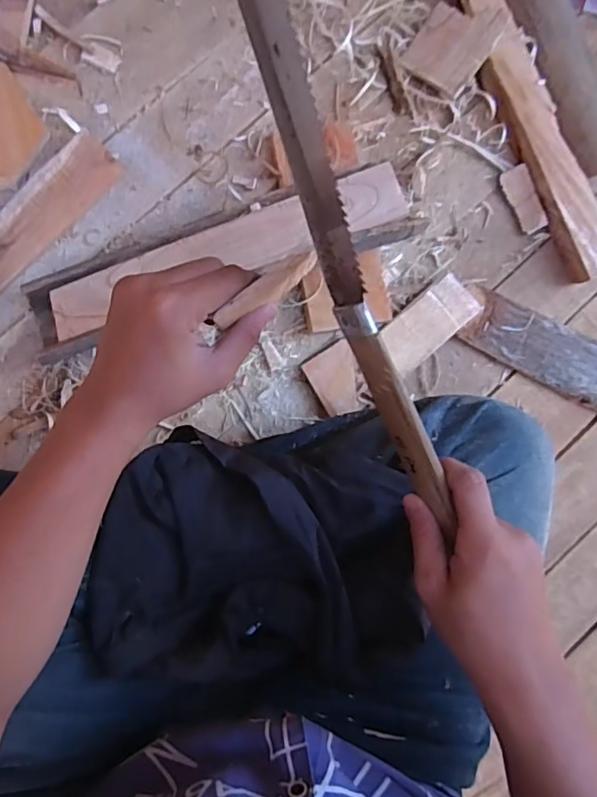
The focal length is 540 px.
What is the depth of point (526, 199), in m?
0.65
